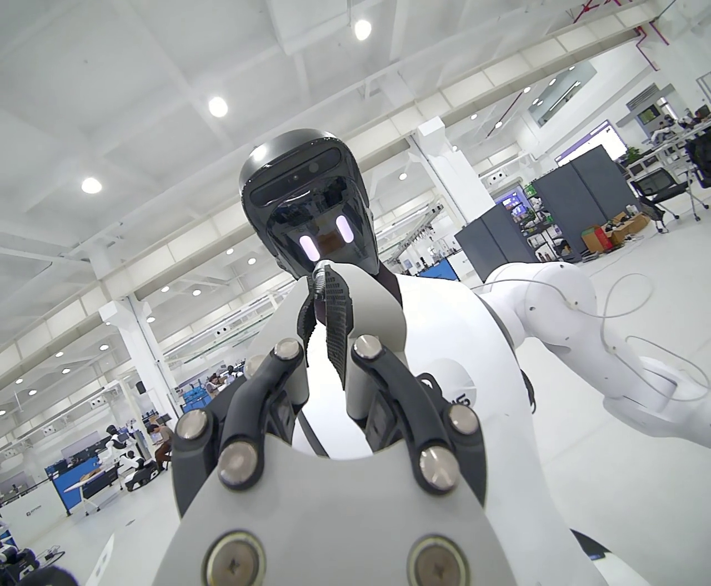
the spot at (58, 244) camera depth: 14.0ft
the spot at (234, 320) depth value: 22.7ft
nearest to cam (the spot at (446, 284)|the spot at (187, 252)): the spot at (446, 284)
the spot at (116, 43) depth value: 8.4ft
